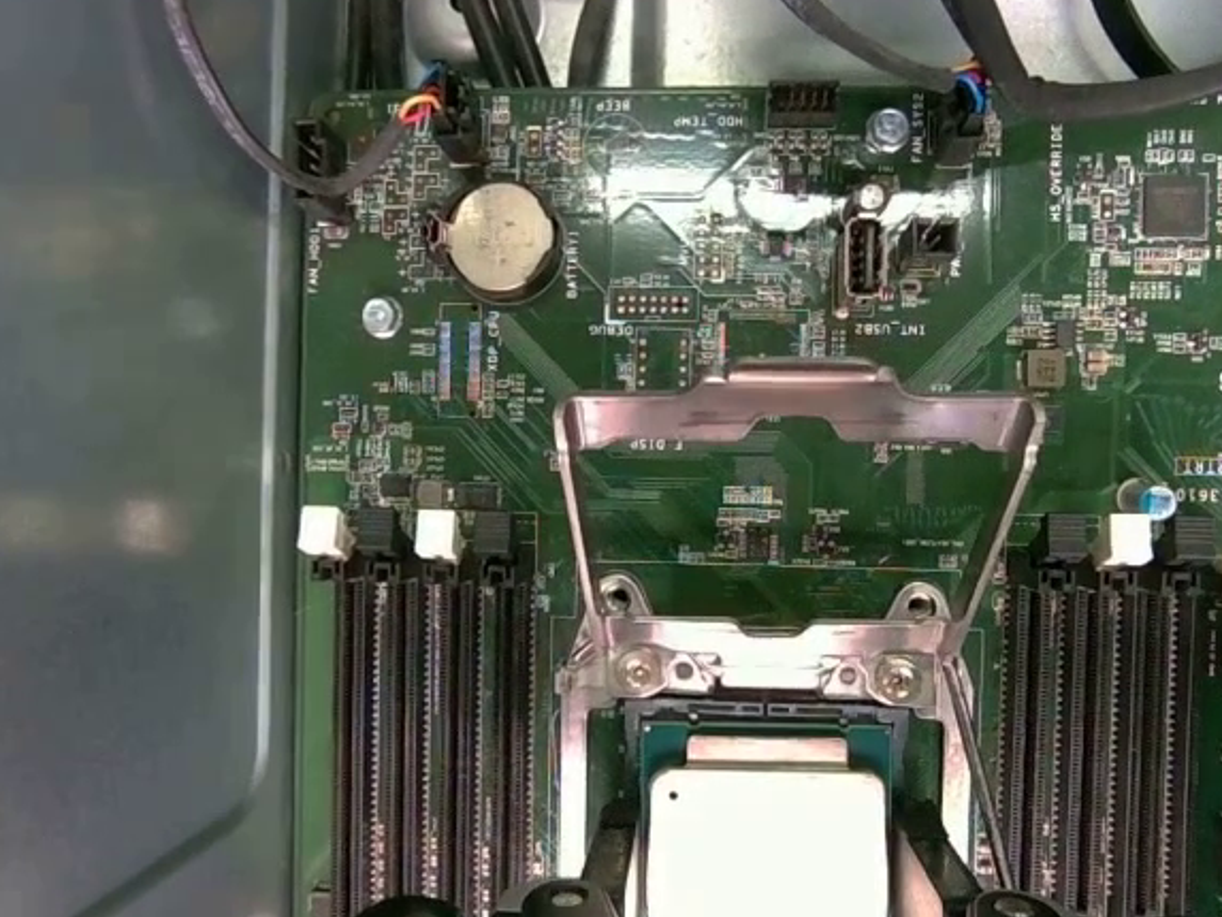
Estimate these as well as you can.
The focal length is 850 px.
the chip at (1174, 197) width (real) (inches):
0.4
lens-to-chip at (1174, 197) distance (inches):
6.0
